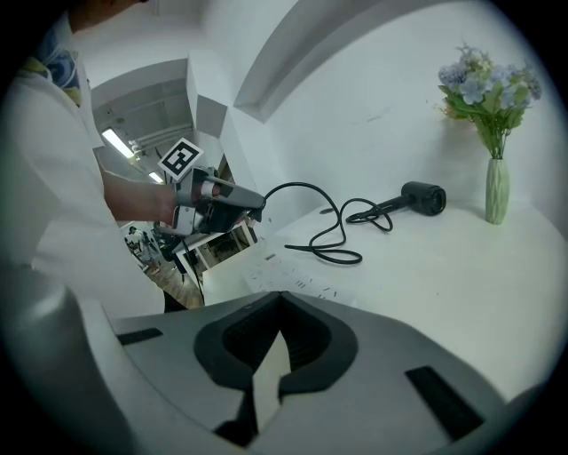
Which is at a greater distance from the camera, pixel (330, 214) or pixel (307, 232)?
Pixel (330, 214).
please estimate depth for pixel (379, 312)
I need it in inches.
4.8 inches.
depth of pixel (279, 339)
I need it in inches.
5.3 inches.
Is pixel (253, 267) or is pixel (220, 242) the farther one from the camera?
Pixel (220, 242).
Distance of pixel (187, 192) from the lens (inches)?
6.8 inches.
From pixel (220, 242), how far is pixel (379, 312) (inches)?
132.3 inches.
